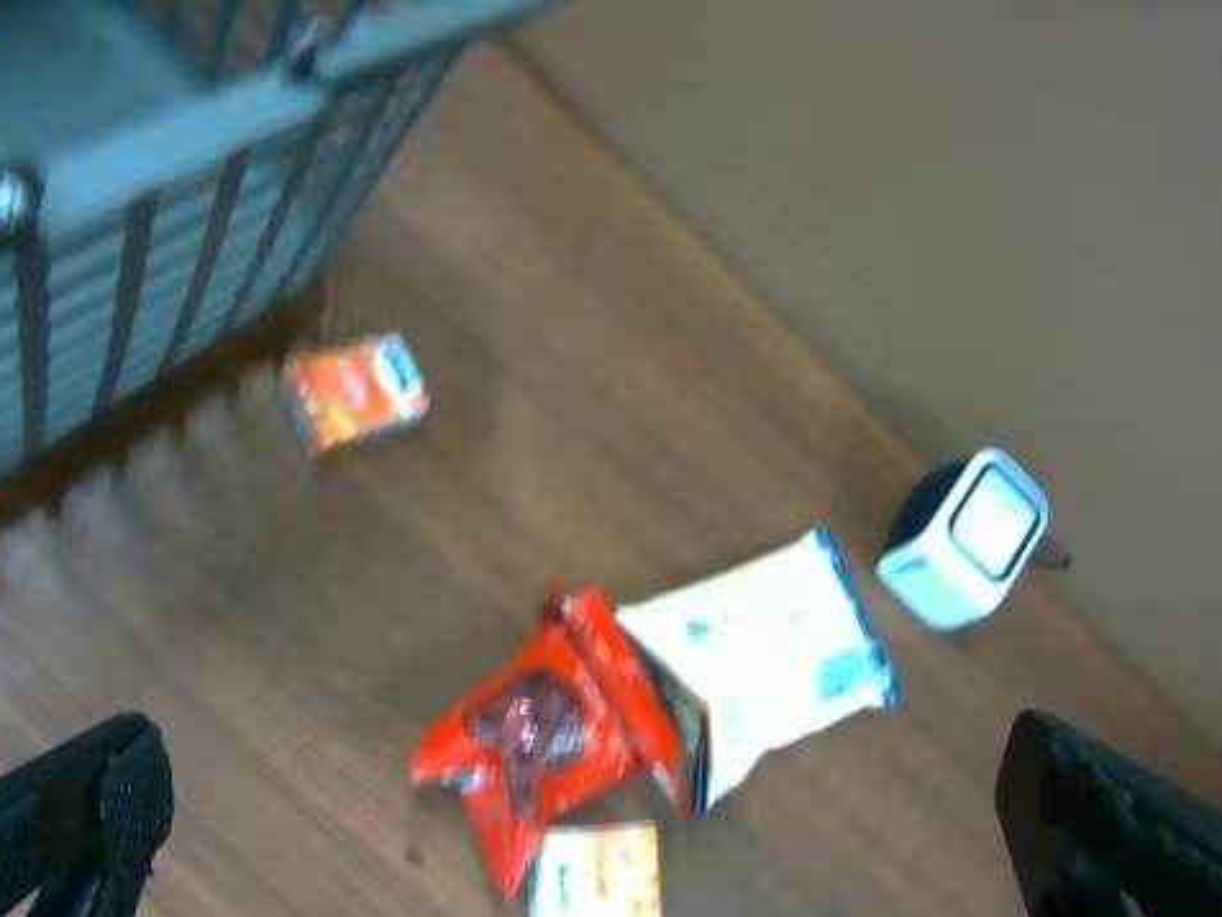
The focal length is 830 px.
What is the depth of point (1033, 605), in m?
0.766
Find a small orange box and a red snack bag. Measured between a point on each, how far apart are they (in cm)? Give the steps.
Small orange box: at (354, 385), depth: about 48.7 cm
Red snack bag: at (559, 731), depth: about 45.1 cm
Offset in the image plane: about 22.6 cm
Depth offset = 48.7 - 45.1 = 3.6 cm
Straight-line distance = sqrt(offset in the image plane^2 + depth offset^2) = sqrt(22.6^2 + 3.6^2) = 22.9 cm
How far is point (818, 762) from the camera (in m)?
0.582
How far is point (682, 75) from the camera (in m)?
0.649
